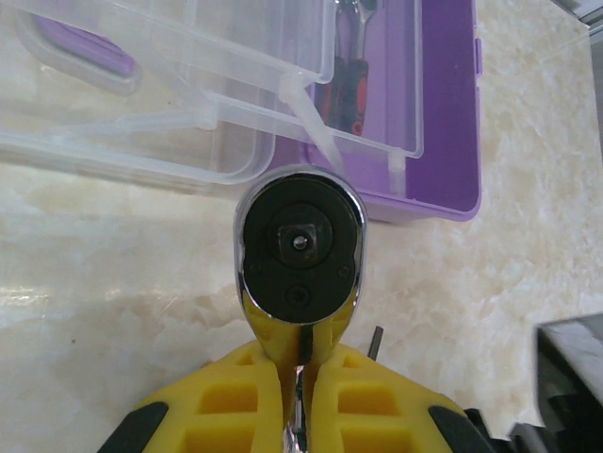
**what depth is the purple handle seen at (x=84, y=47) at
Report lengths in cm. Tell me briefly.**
That's 21.1 cm.

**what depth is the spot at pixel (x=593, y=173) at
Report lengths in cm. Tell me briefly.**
That's 53.5 cm.

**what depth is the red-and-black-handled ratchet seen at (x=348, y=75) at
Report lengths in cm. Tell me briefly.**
That's 30.8 cm.

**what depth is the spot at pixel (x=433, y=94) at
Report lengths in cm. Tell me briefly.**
That's 32.5 cm.

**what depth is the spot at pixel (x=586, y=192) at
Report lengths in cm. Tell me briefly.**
That's 51.7 cm.

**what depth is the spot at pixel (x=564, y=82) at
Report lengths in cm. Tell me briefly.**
That's 52.3 cm.

